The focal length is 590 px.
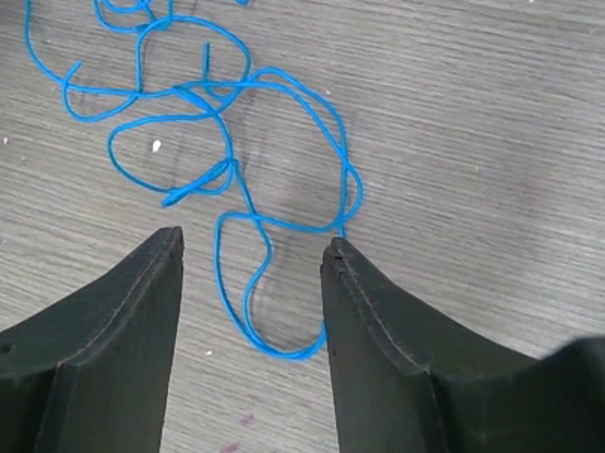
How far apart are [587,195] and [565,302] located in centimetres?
4.3

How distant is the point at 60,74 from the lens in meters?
0.271

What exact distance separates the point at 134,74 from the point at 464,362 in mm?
232

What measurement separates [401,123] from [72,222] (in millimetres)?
158

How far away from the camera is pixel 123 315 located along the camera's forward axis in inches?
3.60

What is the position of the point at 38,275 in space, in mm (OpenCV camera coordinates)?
(-127, 24, 277)

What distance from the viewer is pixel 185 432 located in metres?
0.269

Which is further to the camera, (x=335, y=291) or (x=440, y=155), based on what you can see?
(x=440, y=155)

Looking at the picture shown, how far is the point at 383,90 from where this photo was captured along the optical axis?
0.249 meters

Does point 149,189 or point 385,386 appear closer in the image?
point 385,386

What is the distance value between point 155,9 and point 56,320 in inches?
8.32

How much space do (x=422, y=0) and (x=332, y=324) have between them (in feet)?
0.558

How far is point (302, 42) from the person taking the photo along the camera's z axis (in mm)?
253

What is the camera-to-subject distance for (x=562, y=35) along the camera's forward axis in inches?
9.35

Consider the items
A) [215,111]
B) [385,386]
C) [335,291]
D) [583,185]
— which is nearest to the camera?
[385,386]

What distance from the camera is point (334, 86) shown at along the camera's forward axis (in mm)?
252

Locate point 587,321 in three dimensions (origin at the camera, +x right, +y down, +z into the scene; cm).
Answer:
(11.1, 3.7, 24.1)

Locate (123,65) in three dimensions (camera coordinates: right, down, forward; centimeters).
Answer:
(-8.4, -7.6, 26.6)

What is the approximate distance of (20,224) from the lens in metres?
0.278

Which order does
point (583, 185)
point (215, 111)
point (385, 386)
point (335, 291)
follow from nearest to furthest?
point (385, 386) → point (335, 291) → point (583, 185) → point (215, 111)

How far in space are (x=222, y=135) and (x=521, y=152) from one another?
126mm

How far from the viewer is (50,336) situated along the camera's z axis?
81 mm

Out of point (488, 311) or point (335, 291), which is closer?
point (335, 291)
